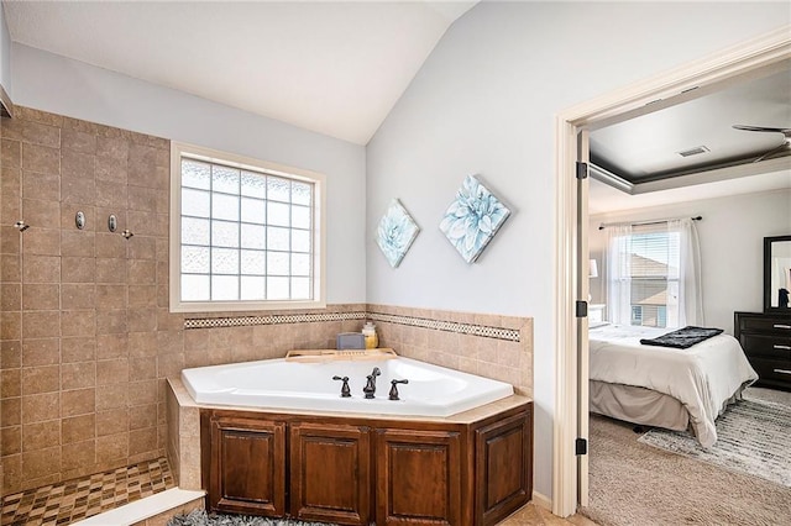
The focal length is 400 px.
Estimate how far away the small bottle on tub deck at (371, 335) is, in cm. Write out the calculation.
Endpoints: (367, 321), (373, 349)
True size ≈ 24.5 cm
Apparent size = √((373 - 367)² + (349 - 321)²) = 29 px
Depth = focal length · true size / apparent size = 400 · 24.5 / 29 = 337.9 cm
